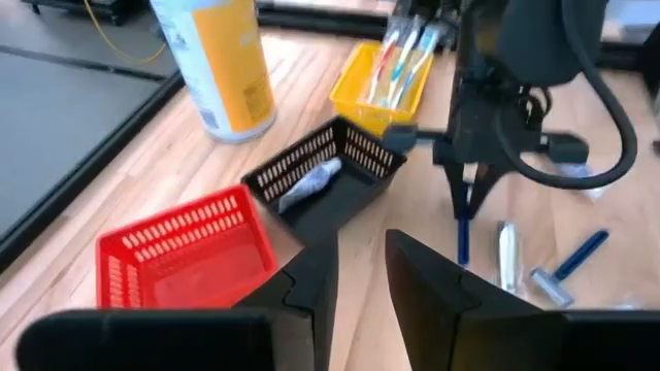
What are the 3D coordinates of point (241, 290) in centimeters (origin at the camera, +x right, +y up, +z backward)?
(-8.3, -9.3, -30.5)

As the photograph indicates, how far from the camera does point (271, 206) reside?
0.40 m

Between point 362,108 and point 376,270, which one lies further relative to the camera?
point 362,108

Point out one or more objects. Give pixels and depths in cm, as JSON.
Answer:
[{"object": "yellow bin", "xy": [361, 76], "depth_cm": 51.8}]

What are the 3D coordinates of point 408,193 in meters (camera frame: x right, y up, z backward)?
(0.093, -0.006, -0.409)

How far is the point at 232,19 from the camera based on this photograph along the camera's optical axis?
35.4cm

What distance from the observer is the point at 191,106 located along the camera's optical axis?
0.53 meters

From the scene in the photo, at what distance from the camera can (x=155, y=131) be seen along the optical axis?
50.0cm

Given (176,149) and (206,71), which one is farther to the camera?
(176,149)

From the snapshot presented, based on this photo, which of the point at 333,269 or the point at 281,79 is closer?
the point at 333,269

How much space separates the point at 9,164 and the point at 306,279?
7.734ft

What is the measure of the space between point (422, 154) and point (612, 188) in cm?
22.9

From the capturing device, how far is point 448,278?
70 millimetres

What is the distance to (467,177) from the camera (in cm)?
41.7

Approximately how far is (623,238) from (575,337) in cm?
43.8

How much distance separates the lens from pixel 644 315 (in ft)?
0.11

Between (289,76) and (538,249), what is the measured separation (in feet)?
1.47

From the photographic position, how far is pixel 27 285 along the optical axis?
350 mm
